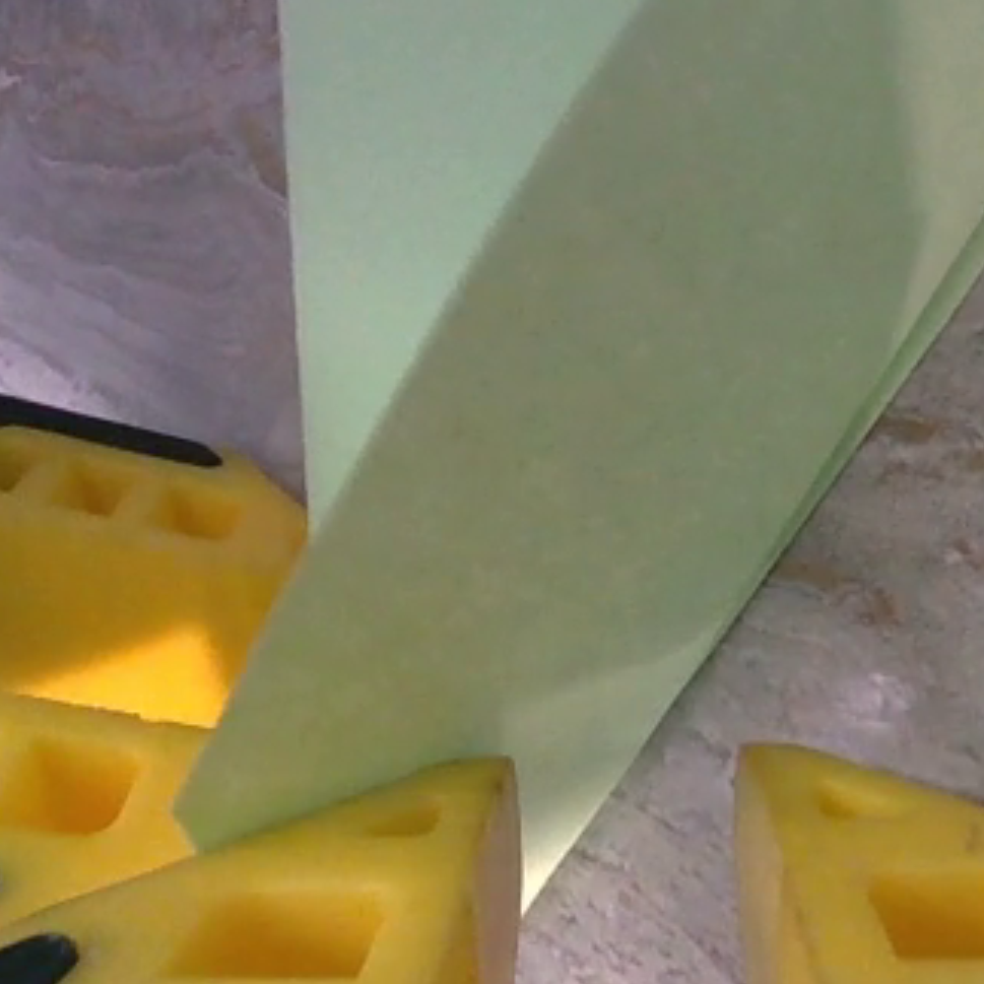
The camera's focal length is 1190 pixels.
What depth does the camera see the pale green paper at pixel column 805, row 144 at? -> Approx. 81 millimeters
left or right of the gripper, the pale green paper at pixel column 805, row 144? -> Right
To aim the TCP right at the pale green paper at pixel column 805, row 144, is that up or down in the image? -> Up
